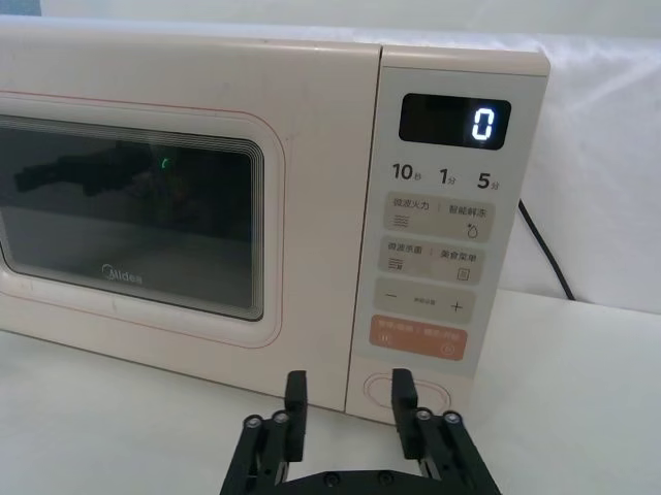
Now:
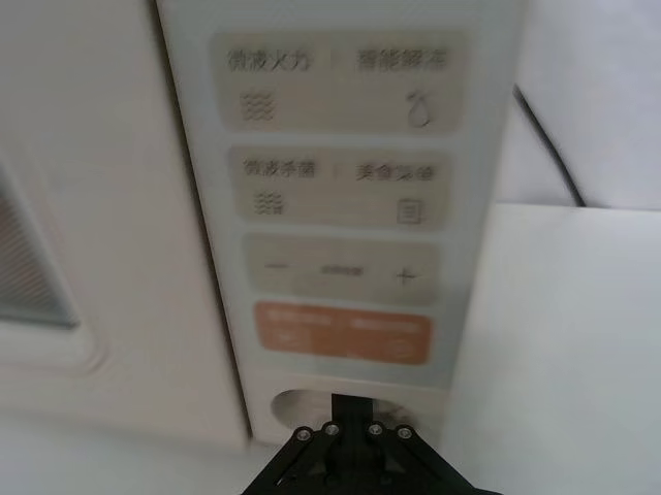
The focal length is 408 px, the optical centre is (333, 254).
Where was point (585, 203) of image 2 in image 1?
[574, 298]
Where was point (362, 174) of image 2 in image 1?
[443, 255]
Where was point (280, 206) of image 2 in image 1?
[401, 265]
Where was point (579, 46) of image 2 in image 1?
[568, 187]
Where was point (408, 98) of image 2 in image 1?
[468, 225]
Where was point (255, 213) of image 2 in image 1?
[387, 267]
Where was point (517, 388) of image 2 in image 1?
[514, 410]
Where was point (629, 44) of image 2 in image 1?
[601, 190]
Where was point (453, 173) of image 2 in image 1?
[485, 259]
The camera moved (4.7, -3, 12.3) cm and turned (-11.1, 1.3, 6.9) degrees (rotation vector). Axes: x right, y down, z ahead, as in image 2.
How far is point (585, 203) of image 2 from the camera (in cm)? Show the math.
Same point in image 1: (574, 298)
Lens distortion: small
Corrected for the turn = (574, 298) rotated by (11.1, -1.3, -6.9) degrees = (562, 190)
Shift in x = 562 - 585 = -23 px
Pixels from centre = 562 - 333 = 229 px
Depth = (focal length · move right - pixels from centre · move ahead) / shift = (408 · 4.7 - 229 · 12.3) / (-23) = (1917.6 - 2816.7) / (-23) = -899.1 / (-23) = 39.1 cm
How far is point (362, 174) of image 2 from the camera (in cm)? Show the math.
Same point in image 1: (443, 255)
Lens distortion: small
Corrected for the turn = (443, 255) rotated by (11.1, -1.3, -6.9) degrees = (430, 162)
Shift in x = 430 - 362 = 68 px
Pixels from centre = 430 - 333 = 97 px
Depth = (focal length · move right - pixels from centre · move ahead) / shift = (408 · 4.7 - 97 · 12.3) / 68 = (1917.6 - 1193.1) / 68 = 724.5 / 68 = 10.7 cm
